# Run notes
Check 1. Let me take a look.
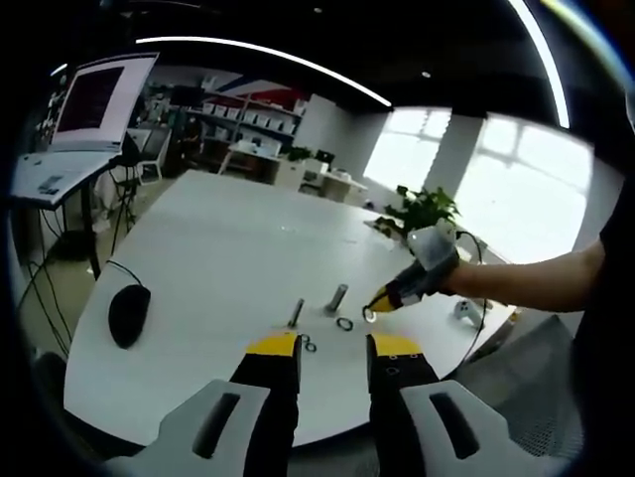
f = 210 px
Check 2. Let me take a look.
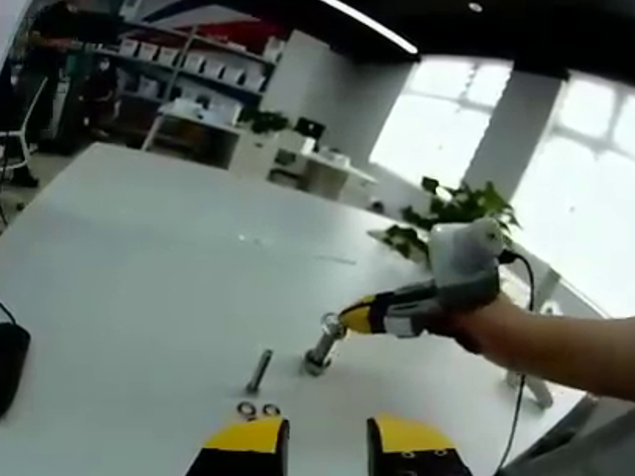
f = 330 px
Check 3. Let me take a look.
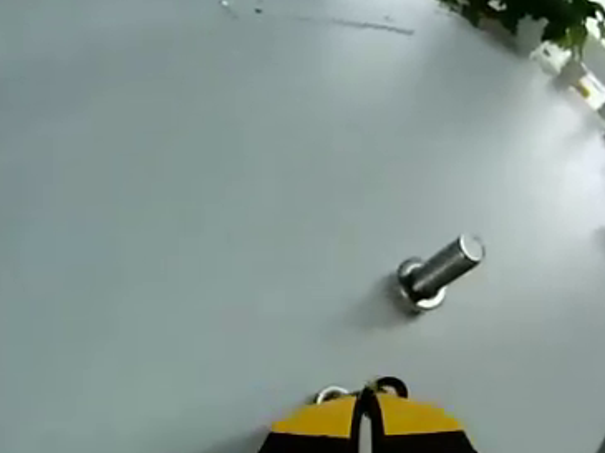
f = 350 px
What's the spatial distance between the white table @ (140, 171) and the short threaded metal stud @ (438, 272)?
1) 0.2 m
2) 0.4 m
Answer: 1) 0.2 m
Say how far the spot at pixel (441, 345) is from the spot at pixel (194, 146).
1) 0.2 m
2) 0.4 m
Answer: 1) 0.2 m
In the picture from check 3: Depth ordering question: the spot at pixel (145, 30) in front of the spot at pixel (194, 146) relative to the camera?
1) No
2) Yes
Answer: 1) No
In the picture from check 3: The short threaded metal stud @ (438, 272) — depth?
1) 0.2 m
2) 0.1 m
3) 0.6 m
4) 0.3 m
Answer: 1) 0.2 m
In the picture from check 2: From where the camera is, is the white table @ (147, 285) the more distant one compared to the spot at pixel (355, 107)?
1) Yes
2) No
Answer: 2) No
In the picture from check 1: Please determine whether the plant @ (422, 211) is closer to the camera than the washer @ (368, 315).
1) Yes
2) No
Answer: 2) No
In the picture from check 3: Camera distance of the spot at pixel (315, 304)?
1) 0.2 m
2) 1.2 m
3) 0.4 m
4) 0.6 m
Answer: 1) 0.2 m
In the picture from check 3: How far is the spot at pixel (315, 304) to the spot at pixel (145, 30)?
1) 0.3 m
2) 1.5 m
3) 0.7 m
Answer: 1) 0.3 m
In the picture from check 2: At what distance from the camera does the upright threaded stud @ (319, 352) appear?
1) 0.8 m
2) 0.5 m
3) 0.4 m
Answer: 3) 0.4 m
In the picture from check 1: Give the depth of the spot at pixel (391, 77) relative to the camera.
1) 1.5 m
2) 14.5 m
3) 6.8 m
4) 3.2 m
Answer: 4) 3.2 m
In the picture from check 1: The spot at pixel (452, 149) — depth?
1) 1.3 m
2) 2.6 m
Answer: 2) 2.6 m
